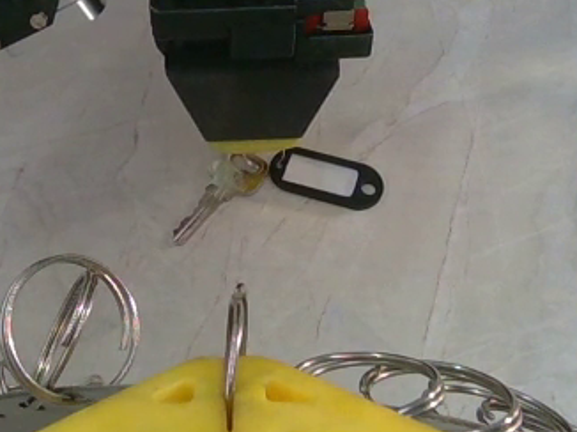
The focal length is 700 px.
From the lens, point (257, 236) is about 28.7 centimeters away.
Relative to the camera, point (547, 289) sits at a depth of 27.3 centimeters.
Point (280, 268) has a depth from the camera of 28.0 centimeters.
Seen from the camera, point (29, 211) lies at a depth of 29.4 centimeters.
